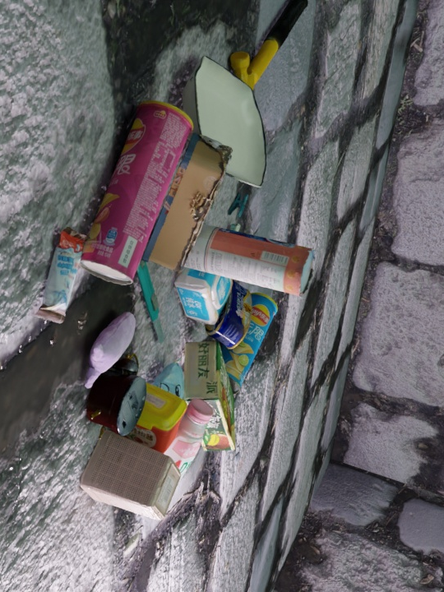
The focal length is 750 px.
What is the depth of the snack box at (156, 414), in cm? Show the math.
Edge pixels: (168, 391), (146, 445)
True span across the line of sight ≈ 8.6 cm
Span in the image = sqrt((168 - 146)^2 + (445 - 391)^2) = 58 px
Distance = focal length * true span / span in the image = 750 * 8.6 / 58 = 111.2 cm
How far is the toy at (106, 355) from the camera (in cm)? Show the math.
Edge pixels: (135, 319), (84, 384)
True span across the line of sight ≈ 10.8 cm
Span in the image = sqrt((135 - 84)^2 + (384 - 319)^2) = 83 px
Distance = focal length * true span / span in the image = 750 * 10.8 / 83 = 97.6 cm
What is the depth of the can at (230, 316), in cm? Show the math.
Edge pixels: (247, 289), (217, 341)
True span across the line of sight ≈ 10.3 cm
Span in the image = sqrt((247 - 217)^2 + (341 - 289)^2) = 60 px
Distance = focal length * true span / span in the image = 750 * 10.3 / 60 = 128.8 cm
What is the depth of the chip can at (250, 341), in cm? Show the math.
Edge pixels: (270, 296), (229, 378)
True span across the line of sight ≈ 18.4 cm
Span in the image = sqrt((270 - 229)^2 + (378 - 296)^2) = 92 px
Distance = focal length * true span / span in the image = 750 * 18.4 / 92 = 150.0 cm
